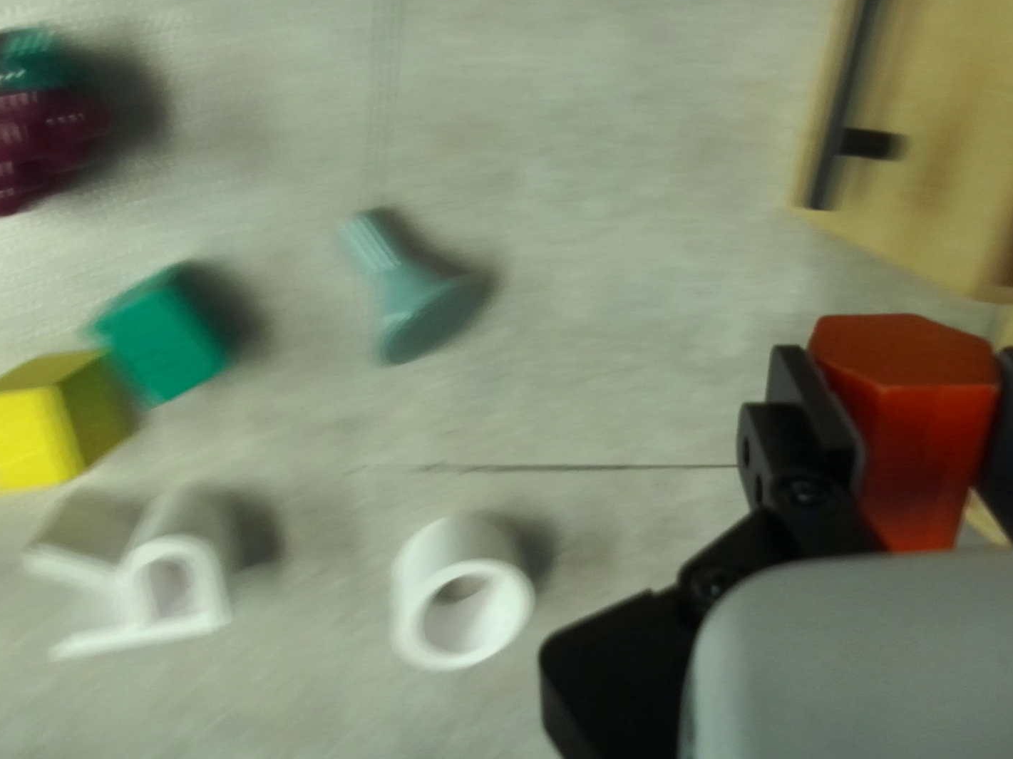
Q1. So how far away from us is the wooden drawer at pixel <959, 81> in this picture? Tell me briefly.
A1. The camera sees the wooden drawer at pixel <959, 81> at a depth of 10.2 in.

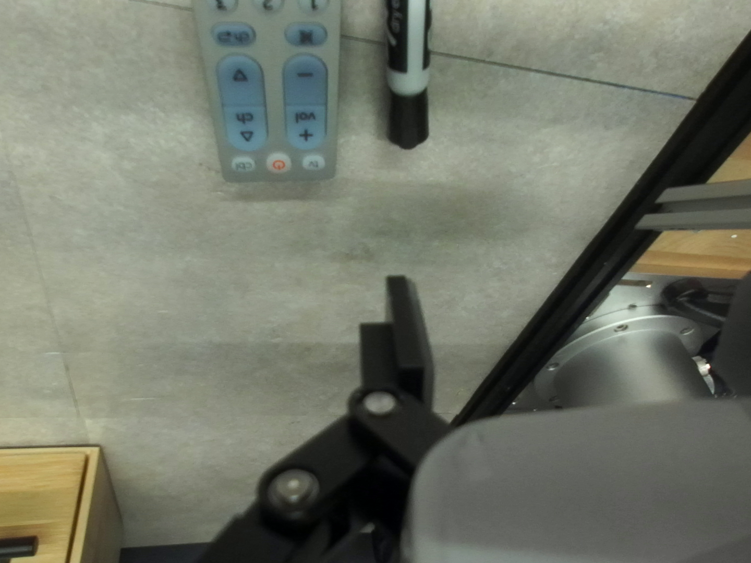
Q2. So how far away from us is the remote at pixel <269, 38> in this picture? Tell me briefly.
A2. The camera sees the remote at pixel <269, 38> at a depth of 7.3 in.

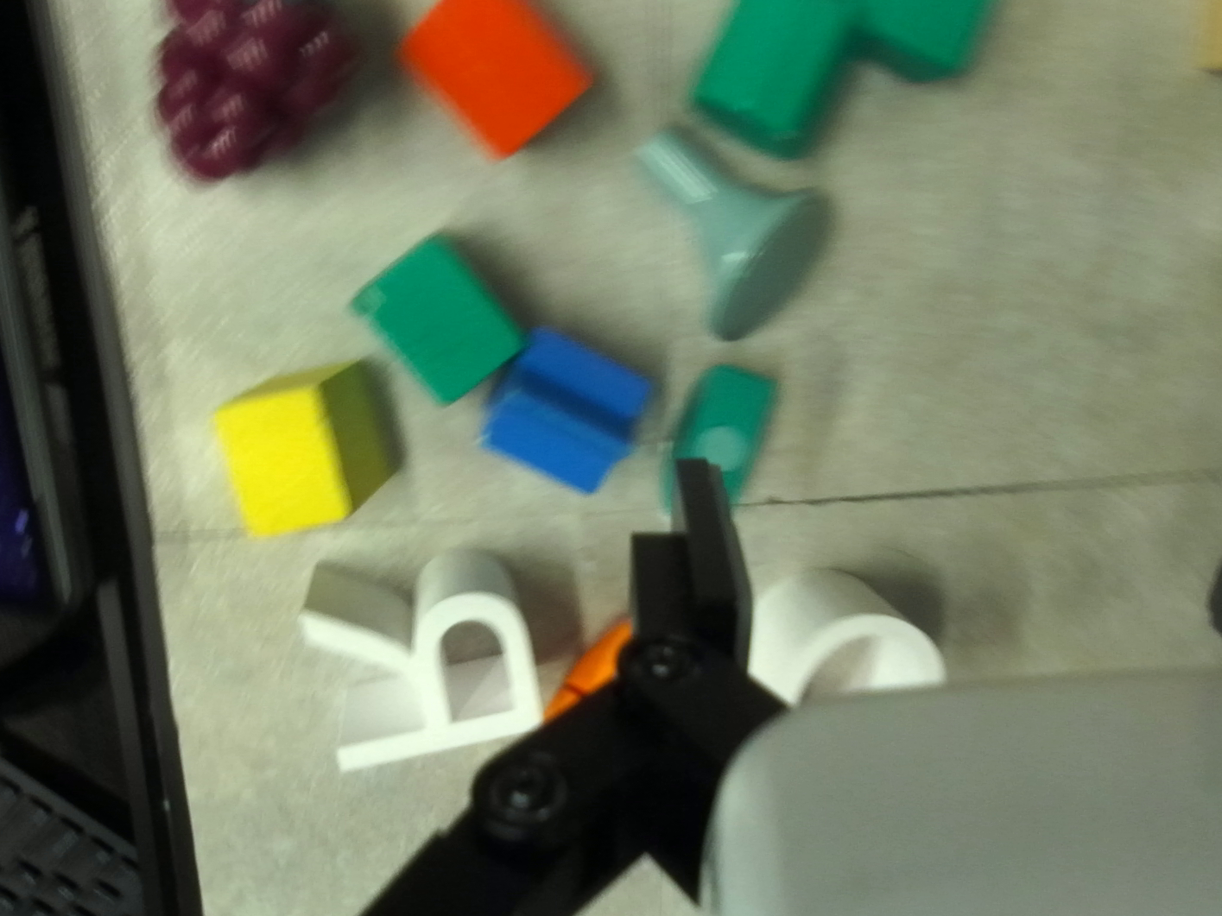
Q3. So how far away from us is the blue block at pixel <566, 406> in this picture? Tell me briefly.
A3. The camera sees the blue block at pixel <566, 406> at a depth of 10.7 in.

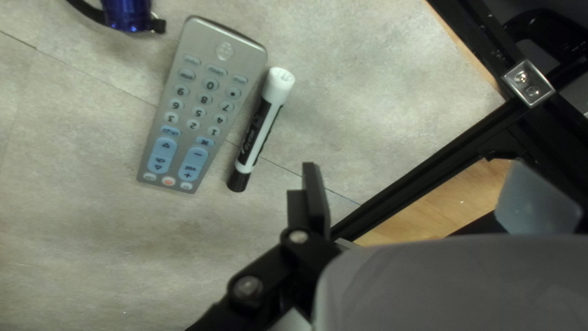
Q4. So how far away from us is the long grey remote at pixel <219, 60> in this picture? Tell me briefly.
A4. The camera sees the long grey remote at pixel <219, 60> at a depth of 7.4 in.

